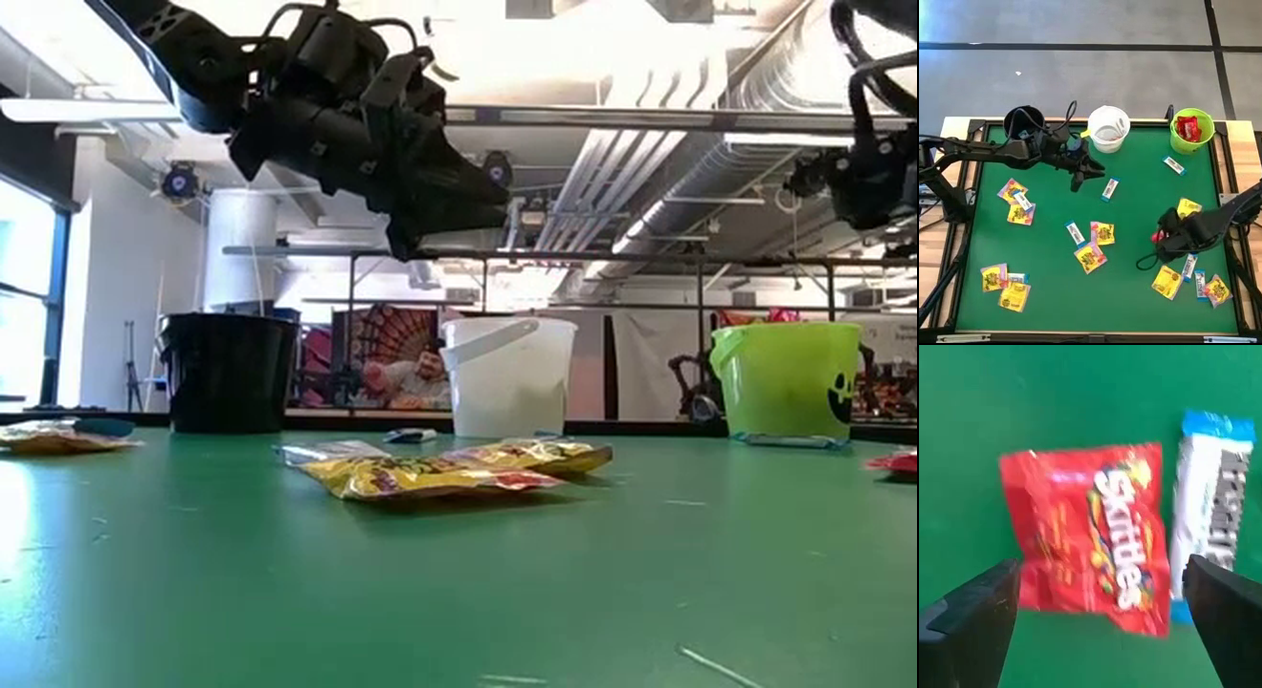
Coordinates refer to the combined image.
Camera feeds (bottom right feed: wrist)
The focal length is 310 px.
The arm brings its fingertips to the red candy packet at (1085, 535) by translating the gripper 0.3 inches to the left, 0.1 inches up and 0.8 inches forward.
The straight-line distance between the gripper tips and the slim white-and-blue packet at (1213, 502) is 2.3 inches.
